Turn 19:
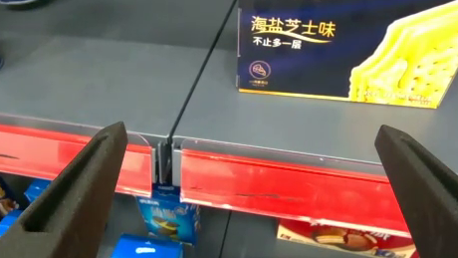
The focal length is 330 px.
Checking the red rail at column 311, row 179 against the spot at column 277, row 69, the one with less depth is the red rail at column 311, row 179.
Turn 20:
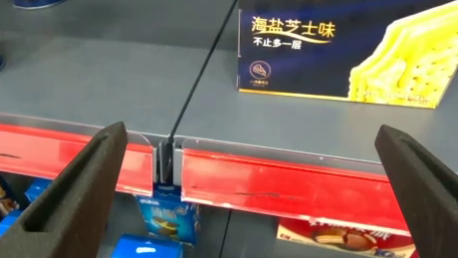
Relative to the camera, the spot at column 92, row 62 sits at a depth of 32.6 cm.
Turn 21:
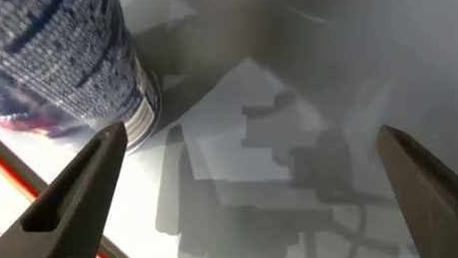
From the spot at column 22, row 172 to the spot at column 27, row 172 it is 0.3 cm.
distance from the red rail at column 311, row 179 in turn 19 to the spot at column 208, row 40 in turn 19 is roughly 20.2 cm
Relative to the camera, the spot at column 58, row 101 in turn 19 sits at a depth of 28.0 cm.
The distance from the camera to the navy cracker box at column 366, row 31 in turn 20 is 23.4 cm.
